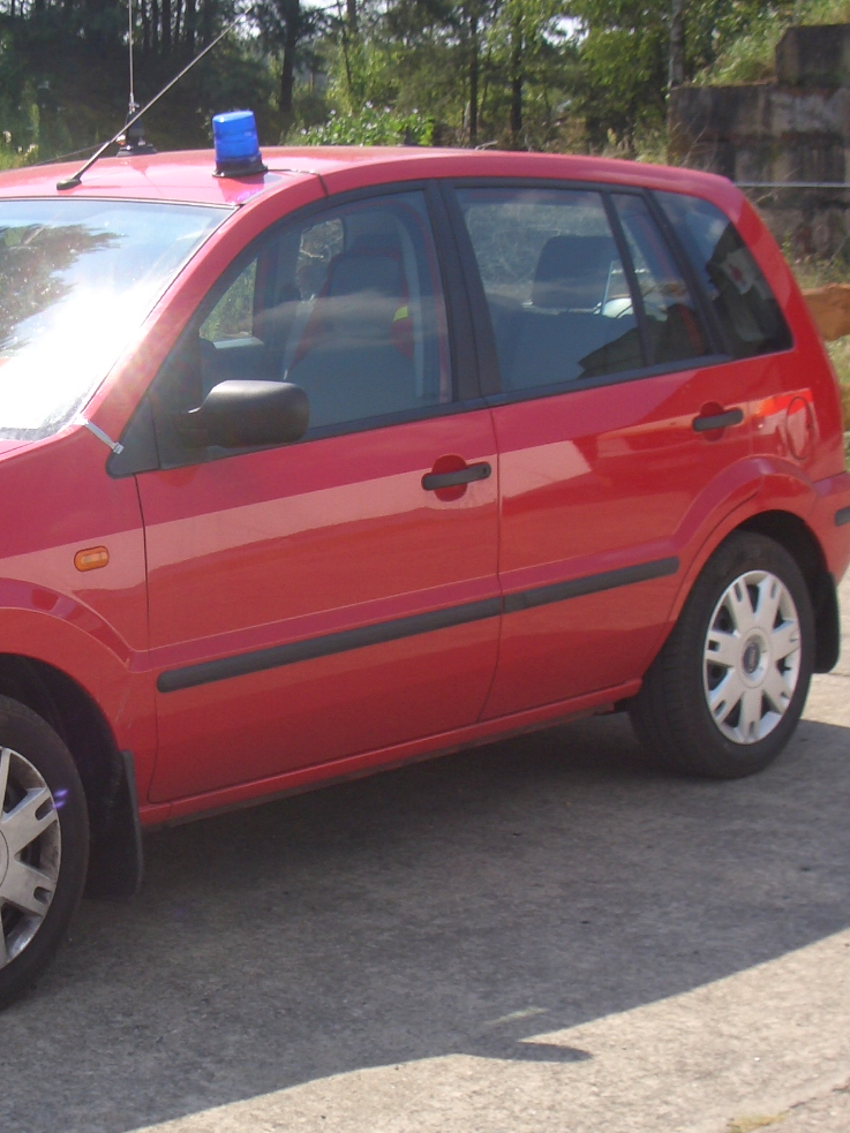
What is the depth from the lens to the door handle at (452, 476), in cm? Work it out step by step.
Edges: (422, 483), (492, 470)
Physical size across the line of sight ≈ 14.8 cm
Size in pixels = √((492 − 422)² + (483 − 470)²) = 71 px
Focal length ≈ 2610 px
Distance from the camera = focal length × physical size ÷ size in pixels = 2610 × 14.8 ÷ 71 = 544.1 cm
